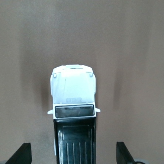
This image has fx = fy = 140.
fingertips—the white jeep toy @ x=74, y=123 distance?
Distance from the claw tips to the white jeep toy @ x=74, y=123 is estimated at 34mm.
